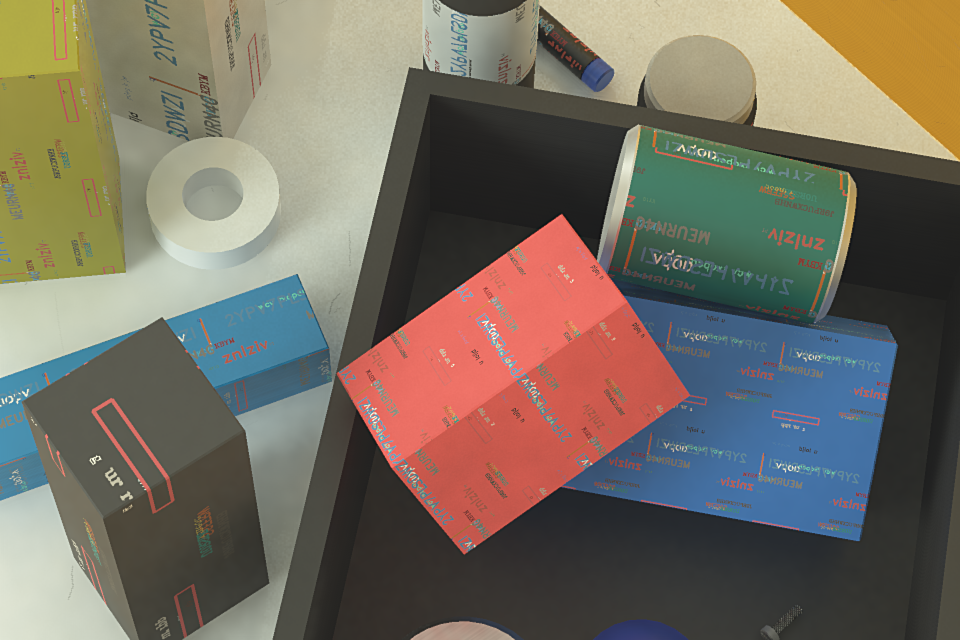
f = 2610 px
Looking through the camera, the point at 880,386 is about 1.2 m away.
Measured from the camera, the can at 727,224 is 1.2 m away.
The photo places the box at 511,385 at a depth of 1.1 m.
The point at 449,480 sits 1.2 m from the camera.
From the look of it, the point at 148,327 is 1.1 m from the camera.
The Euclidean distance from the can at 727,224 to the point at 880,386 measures 0.1 m.
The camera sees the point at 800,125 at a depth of 1.4 m.
